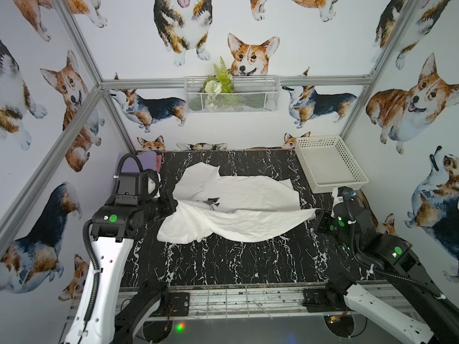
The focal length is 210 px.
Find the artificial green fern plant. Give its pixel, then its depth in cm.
(220, 82), 83.4 cm
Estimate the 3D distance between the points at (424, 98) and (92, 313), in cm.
110.0
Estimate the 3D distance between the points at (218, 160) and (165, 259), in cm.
56.8
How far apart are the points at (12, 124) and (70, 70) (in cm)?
33.3
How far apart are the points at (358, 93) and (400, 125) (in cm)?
27.2
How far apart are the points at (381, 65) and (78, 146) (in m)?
1.246
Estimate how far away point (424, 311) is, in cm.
43.4
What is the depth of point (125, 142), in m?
1.167
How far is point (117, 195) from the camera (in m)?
0.484
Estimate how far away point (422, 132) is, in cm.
74.7
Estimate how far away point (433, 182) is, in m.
0.715
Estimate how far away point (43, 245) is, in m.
0.639
